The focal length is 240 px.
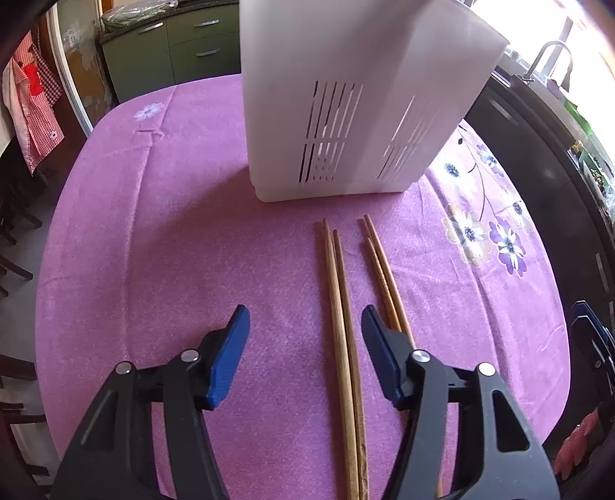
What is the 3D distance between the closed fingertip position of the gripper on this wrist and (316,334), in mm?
16

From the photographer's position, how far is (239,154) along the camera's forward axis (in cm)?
18.7

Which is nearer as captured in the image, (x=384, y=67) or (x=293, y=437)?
(x=384, y=67)

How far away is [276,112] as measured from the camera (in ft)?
0.319

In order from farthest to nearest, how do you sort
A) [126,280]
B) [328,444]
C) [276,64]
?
1. [126,280]
2. [328,444]
3. [276,64]

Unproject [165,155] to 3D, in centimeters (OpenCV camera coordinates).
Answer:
(-13.0, -9.0, 18.0)

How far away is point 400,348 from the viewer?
0.081 meters

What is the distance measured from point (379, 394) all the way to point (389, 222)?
0.125 metres

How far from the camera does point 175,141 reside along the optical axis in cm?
18.9

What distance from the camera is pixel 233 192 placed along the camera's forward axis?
169 mm

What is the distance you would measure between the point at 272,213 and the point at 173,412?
0.455 ft

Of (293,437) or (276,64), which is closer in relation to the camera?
(276,64)

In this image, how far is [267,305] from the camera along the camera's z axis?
137mm

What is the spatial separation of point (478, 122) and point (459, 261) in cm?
74.5

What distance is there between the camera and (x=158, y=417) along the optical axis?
0.317ft

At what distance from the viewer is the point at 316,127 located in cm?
11.1

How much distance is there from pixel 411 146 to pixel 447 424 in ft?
0.645

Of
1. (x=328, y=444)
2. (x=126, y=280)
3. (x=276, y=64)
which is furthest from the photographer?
(x=126, y=280)

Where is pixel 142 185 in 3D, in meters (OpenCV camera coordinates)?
(-0.141, -0.057, 0.163)

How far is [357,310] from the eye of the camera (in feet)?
0.468

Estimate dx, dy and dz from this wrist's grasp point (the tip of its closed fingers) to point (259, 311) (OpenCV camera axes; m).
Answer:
(-0.027, 0.000, 0.005)

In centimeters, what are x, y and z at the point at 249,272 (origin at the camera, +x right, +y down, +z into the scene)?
(-3.4, 1.3, 14.5)

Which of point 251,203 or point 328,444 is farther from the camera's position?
point 251,203

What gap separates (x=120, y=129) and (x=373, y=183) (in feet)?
0.982

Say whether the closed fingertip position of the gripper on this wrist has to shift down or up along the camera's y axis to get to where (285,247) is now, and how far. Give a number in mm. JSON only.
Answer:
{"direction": "up", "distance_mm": 38}

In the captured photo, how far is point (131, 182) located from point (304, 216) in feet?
0.524

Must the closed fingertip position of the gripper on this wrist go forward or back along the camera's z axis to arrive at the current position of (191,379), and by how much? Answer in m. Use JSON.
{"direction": "back", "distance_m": 0.065}
